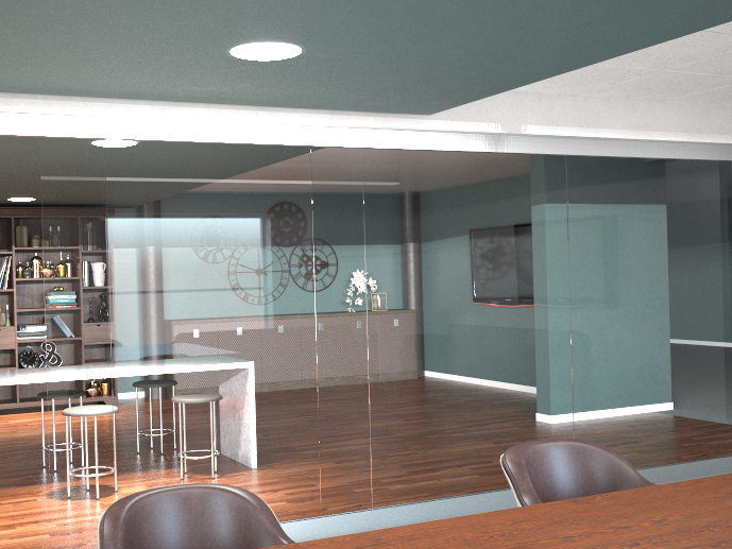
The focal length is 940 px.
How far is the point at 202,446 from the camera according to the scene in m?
4.25

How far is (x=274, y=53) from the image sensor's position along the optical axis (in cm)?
321

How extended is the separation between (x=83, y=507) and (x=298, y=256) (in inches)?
58.7

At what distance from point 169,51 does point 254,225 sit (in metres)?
1.32

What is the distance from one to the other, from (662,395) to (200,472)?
9.22ft

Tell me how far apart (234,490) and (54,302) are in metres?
2.05

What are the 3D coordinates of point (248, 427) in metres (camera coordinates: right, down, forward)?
(-0.55, 0.71, 4.35)

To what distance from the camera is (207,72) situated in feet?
11.6

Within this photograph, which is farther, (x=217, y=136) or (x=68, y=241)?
(x=217, y=136)

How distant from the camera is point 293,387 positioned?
14.7 feet

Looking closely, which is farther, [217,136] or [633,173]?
[633,173]

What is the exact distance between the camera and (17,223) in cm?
934

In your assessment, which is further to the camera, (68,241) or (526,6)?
(68,241)

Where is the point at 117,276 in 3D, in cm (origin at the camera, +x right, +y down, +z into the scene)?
(-109, 1, 408)

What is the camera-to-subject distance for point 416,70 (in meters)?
3.65

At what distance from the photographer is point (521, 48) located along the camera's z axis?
3348mm

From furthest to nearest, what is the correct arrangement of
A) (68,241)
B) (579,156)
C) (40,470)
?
(40,470) → (579,156) → (68,241)

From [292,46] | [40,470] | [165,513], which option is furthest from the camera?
[40,470]

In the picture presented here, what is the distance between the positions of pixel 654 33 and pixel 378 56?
937mm

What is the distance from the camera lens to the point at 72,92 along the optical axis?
3808 millimetres

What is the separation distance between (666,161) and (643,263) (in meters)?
0.62

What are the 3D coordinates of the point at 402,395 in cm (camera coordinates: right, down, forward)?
(18, 61, 475)

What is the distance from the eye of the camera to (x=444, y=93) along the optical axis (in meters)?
4.15
